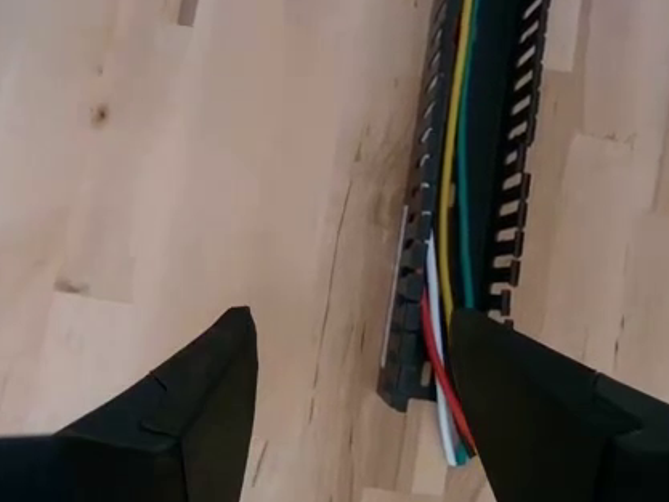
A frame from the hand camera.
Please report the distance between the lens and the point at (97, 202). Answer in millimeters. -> 272
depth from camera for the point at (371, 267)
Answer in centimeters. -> 29
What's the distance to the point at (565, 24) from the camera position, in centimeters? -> 31
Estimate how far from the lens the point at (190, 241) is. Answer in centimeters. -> 28
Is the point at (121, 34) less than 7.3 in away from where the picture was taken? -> no
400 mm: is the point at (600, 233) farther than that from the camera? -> no
